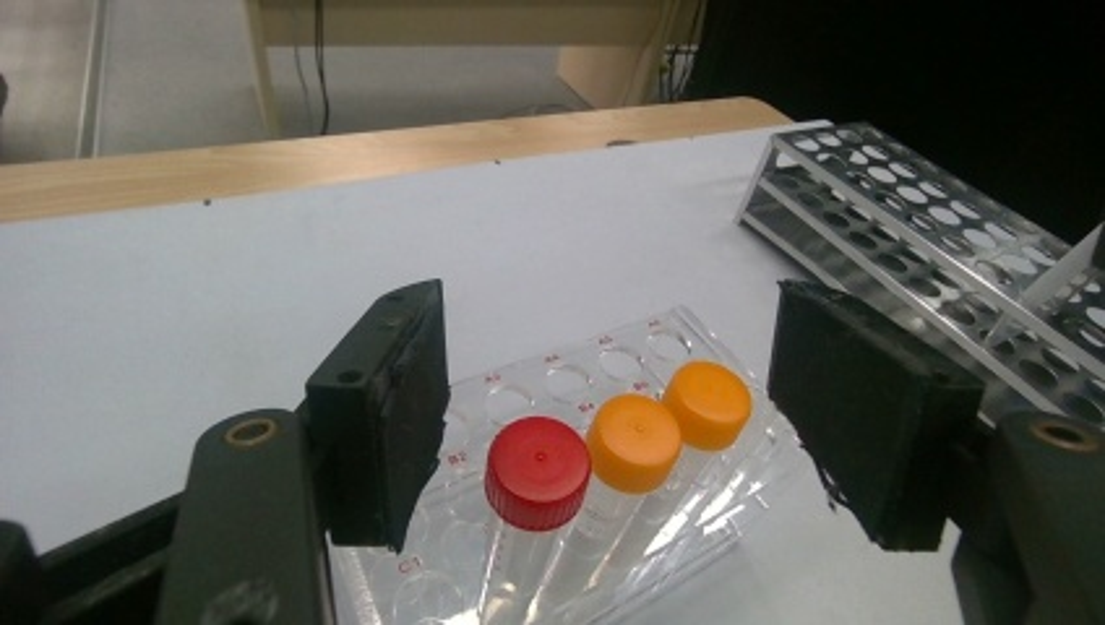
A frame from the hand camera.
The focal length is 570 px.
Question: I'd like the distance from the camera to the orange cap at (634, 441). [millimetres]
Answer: 126 millimetres

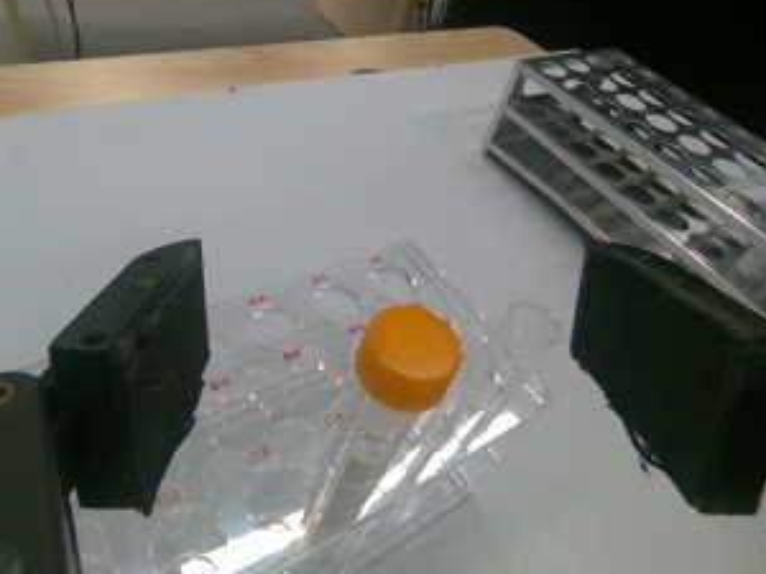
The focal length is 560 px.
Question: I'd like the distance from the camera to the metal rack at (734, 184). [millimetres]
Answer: 290 millimetres

